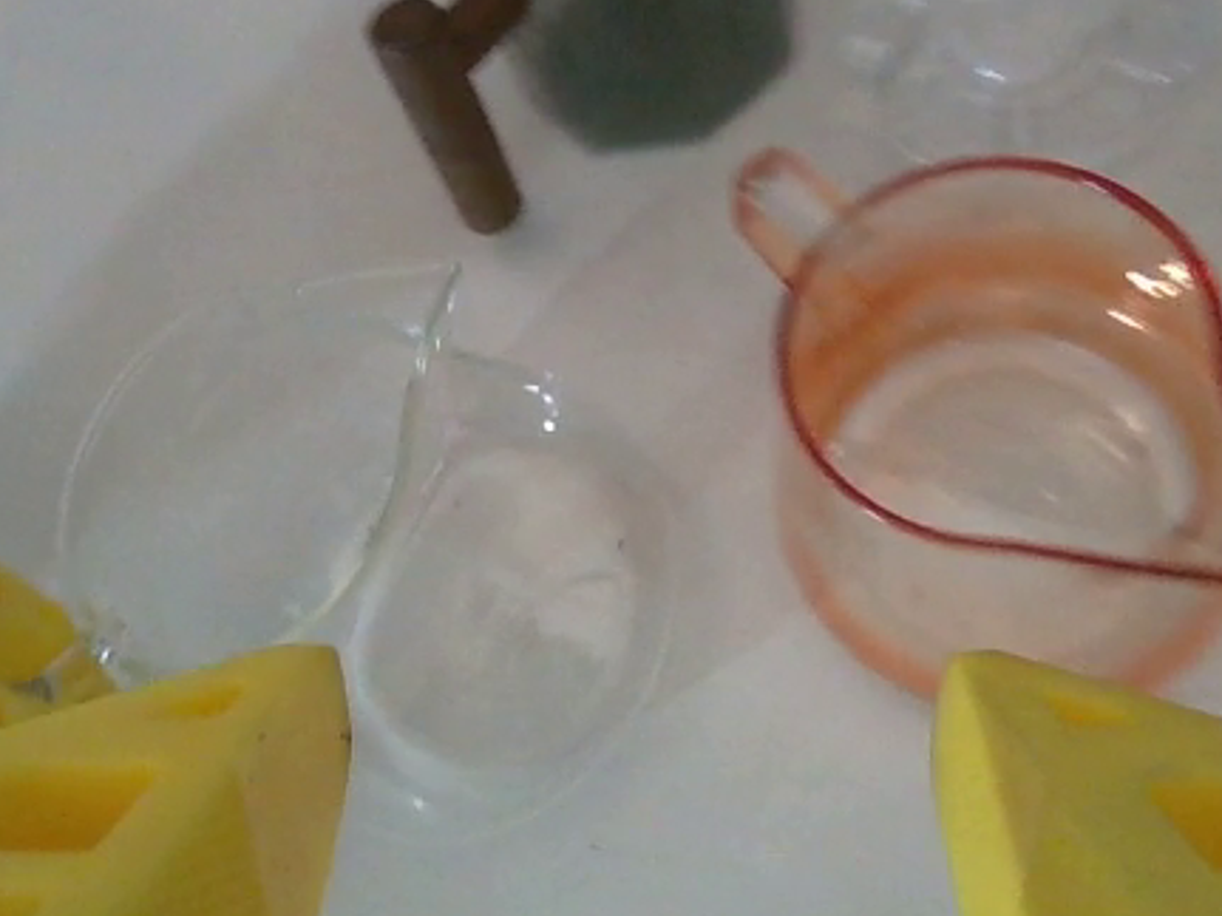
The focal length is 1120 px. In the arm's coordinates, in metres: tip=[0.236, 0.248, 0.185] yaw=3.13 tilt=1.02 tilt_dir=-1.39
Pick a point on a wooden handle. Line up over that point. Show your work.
Wooden handle: at (432, 49)
Where the gripper would land: (877, 851)
Gap right in the picture ~ -0.078 m
Gap up in the picture ~ 0.168 m
Picture right, in the arm's axes = (cos(yaw), sin(yaw)) = (cos(3.13), sin(3.13)) = (-1.000, 0.012)
Picture up, in the arm's axes = (-sin(yaw), cos(yaw)) = (-0.012, -1.000)
Move = gap right * picture right + gap up * picture up = -0.078 * (-1.000, 0.012) + 0.168 * (-0.012, -1.000) = (0.076, -0.169) m
Target = tip + move = (0.236, 0.248) + (0.076, -0.169) = (0.312, 0.079) m
Length of the move = sqrt(0.076**2 + (-0.169)**2) = 0.185 m
Lined up to begin with (within 0.02 m)? 0.185 >= 0.02, so no
